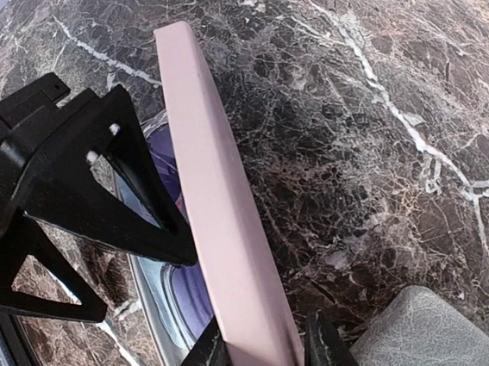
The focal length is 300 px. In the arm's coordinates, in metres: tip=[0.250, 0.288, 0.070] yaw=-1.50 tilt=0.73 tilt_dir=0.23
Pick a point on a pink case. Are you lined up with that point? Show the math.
Pink case: pixel (244, 284)
Going straight down, the gripper lands at: (269, 325)
Error right in the image ≈ -0.004 m
Error up in the image ≈ 0.016 m
Image right, in the arm's axes = (cos(yaw), sin(yaw)) = (cos(-1.50), sin(-1.50)) = (0.071, -0.997)
Image up, in the arm's axes = (-sin(yaw), cos(yaw)) = (0.997, 0.071)
Move = error right × image right + error up × image up = -0.004 × (0.071, -0.997) + 0.016 × (0.997, 0.071) = (0.016, 0.005) m
New position = tip + move = (0.250, 0.288) + (0.016, 0.005) = (0.266, 0.293) m
Distance to move = √(0.016² + 0.005²) = 0.017 m
Lined up (within 0.02 m)? 0.017 < 0.02, so yes
